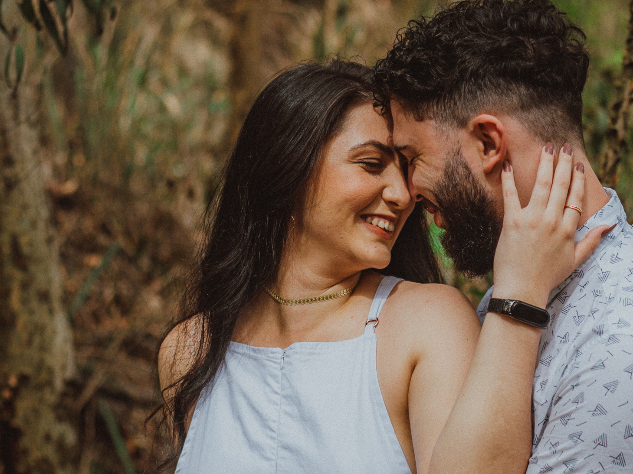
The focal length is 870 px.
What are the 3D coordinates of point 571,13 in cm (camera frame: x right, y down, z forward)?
(161, -142, 549)

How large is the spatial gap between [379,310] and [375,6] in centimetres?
960

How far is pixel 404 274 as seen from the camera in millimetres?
1978

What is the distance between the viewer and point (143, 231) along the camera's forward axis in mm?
6154

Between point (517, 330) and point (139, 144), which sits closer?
point (517, 330)

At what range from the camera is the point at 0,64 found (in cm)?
301

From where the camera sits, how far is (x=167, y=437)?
2309 millimetres

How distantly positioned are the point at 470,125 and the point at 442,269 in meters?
0.85

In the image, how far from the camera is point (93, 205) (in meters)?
6.11

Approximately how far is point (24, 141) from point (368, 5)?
331 inches

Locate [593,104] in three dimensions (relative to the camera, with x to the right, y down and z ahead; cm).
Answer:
(121, -58, 373)

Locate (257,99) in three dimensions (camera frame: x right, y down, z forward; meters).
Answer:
(-0.12, -0.29, 1.90)

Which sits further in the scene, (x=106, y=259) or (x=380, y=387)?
(x=106, y=259)

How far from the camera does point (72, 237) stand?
5.88 metres

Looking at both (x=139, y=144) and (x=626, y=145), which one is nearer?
(x=626, y=145)

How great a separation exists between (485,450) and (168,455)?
125 centimetres

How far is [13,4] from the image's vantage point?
9.90ft

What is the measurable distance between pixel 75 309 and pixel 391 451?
2622 mm

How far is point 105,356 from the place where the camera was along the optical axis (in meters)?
4.64

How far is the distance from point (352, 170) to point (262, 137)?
0.73 feet

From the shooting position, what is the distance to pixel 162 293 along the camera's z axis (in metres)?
5.57

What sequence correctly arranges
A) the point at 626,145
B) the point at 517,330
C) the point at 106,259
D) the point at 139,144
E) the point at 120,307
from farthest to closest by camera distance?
1. the point at 139,144
2. the point at 120,307
3. the point at 106,259
4. the point at 626,145
5. the point at 517,330

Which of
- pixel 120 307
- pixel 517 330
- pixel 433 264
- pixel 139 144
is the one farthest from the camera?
pixel 139 144
